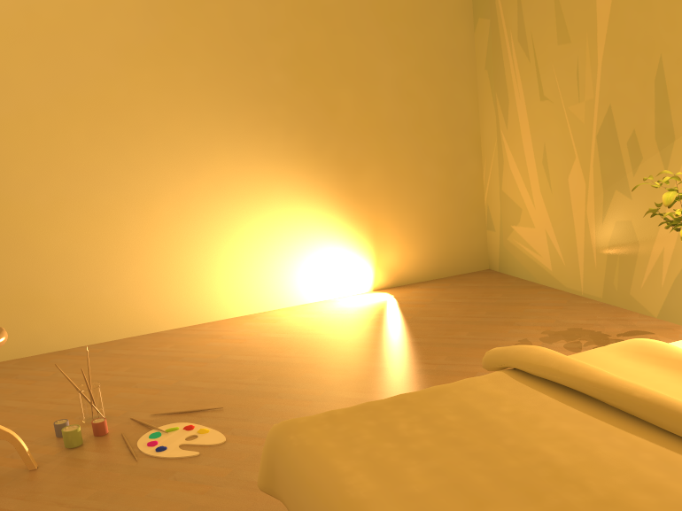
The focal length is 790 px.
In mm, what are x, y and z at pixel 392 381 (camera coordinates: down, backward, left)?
(562, -3497, -231)

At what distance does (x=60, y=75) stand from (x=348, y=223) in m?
1.93

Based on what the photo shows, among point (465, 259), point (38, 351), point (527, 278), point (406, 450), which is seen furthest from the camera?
point (465, 259)

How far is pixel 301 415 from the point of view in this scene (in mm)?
3204

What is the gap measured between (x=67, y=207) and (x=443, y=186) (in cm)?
240

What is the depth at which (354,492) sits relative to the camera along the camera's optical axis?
1641mm

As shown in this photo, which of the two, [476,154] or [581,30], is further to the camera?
[476,154]

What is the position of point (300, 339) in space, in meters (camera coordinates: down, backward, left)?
(0.46, -4.28, 0.22)

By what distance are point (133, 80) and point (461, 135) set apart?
2145mm

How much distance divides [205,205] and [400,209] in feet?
4.27

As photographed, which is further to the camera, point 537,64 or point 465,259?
point 465,259

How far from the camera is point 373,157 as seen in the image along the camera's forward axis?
5.08 metres

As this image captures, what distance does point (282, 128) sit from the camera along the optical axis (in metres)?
4.84

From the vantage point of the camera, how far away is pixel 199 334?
459 centimetres

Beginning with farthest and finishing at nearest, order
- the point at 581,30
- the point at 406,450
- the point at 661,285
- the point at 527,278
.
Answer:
the point at 527,278, the point at 581,30, the point at 661,285, the point at 406,450

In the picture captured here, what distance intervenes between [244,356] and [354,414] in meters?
2.10

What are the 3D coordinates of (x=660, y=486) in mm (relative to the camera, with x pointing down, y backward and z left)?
(455, -1545, -628)

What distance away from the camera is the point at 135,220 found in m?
4.61

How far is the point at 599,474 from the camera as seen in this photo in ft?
5.32

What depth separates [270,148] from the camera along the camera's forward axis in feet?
15.9

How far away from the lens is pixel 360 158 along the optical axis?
16.6ft

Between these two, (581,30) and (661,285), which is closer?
(661,285)

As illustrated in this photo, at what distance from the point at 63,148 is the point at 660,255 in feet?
10.6
